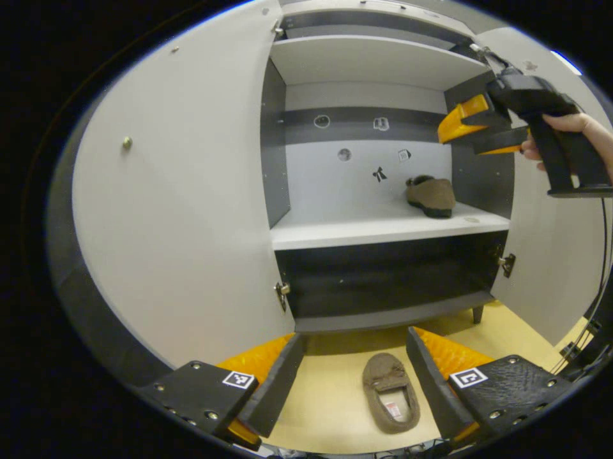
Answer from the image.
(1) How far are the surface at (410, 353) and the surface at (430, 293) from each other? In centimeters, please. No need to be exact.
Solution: 38
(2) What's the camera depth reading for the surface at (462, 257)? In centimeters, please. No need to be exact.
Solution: 46
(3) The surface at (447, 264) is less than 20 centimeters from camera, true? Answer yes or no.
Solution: no
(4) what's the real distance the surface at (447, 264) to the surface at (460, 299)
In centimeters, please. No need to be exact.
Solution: 18
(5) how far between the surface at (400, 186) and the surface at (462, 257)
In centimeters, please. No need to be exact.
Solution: 31
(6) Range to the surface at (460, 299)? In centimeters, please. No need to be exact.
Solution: 34
